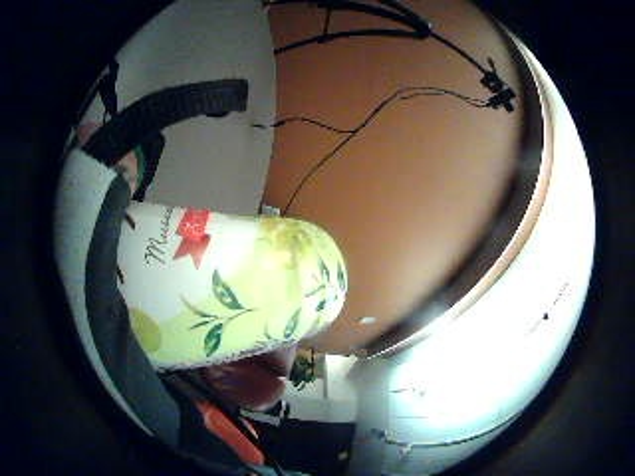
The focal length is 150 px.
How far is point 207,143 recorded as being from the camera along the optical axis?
219 millimetres

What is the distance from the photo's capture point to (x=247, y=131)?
1.111ft

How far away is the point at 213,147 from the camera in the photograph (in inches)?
9.51

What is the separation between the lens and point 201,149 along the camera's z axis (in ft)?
0.688

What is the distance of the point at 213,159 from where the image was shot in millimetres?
255
